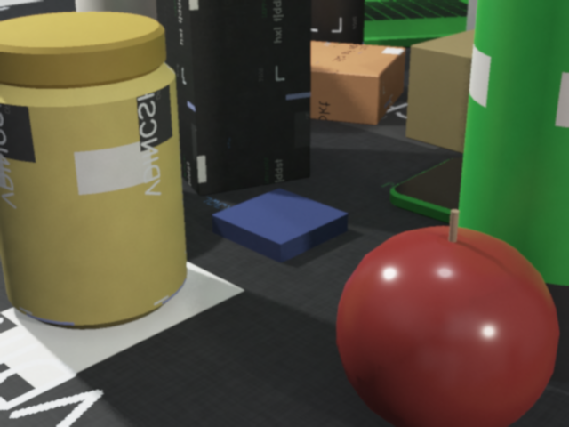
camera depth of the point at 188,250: 0.400 m
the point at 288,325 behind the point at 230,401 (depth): 0.046 m
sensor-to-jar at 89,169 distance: 0.301 m
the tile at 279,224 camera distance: 0.403 m
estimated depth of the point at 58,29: 0.314 m
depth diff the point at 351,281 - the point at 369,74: -0.298 m
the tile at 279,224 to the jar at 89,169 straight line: 0.125 m
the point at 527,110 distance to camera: 0.269 m
